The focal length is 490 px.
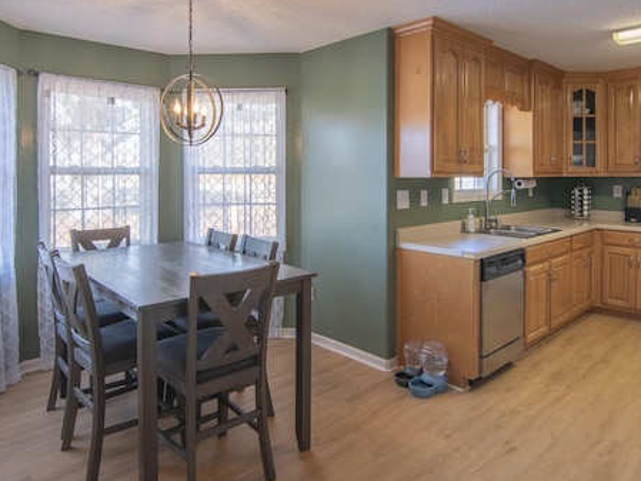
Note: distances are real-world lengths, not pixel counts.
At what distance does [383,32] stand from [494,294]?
1.95 m

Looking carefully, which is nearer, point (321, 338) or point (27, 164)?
point (27, 164)

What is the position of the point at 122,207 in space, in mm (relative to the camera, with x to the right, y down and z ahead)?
(-1557, -259, 3782)

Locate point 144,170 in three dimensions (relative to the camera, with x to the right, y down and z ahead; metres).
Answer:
(-1.40, -0.56, 3.85)

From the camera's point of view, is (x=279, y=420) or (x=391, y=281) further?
(x=391, y=281)

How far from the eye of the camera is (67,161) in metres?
3.50

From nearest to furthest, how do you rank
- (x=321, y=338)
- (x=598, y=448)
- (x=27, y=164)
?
1. (x=598, y=448)
2. (x=27, y=164)
3. (x=321, y=338)

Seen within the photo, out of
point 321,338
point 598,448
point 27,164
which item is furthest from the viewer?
point 321,338

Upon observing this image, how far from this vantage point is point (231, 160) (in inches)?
160

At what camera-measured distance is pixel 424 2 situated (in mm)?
2866

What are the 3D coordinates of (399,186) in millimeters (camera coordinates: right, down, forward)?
(567, -395, 3536)

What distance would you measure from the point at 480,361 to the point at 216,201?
7.84 feet

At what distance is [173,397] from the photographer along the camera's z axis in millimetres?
2904

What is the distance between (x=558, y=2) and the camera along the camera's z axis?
287 cm

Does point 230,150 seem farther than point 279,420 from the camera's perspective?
Yes

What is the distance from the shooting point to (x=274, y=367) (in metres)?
3.56

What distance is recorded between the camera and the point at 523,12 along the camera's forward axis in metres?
3.03

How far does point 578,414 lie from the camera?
9.42 feet

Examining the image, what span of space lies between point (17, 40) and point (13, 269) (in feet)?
5.12

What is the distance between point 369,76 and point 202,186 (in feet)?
5.35

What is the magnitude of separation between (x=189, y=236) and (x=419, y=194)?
191 centimetres

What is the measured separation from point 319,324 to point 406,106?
1856 millimetres

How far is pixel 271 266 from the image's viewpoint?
215cm
